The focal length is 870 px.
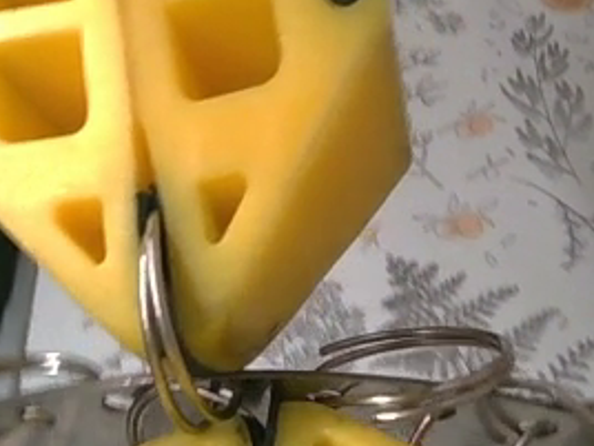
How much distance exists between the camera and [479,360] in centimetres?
34.2

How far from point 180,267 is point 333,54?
24mm

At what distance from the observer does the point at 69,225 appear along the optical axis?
8.3 cm

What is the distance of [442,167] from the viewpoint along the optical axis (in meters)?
0.400

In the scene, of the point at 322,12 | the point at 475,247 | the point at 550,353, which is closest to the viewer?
the point at 322,12

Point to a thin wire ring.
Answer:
[162, 311]

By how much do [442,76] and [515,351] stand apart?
0.153 meters

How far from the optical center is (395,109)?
8.8 centimetres

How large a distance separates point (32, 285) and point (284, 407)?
32.7 cm

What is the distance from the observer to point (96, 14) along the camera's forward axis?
81 mm

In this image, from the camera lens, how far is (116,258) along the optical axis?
0.264 ft

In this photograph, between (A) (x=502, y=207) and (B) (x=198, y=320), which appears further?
(A) (x=502, y=207)

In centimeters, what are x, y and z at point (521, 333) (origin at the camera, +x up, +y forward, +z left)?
(-4.2, 34.6, -8.6)

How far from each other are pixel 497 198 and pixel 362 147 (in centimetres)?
31.0

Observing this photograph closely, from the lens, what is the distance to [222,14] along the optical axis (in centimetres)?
8.2

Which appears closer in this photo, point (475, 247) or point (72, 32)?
point (72, 32)

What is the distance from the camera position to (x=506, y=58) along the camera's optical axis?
0.435 metres

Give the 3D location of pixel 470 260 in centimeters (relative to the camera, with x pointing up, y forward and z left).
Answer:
(-1.5, 36.9, -7.2)
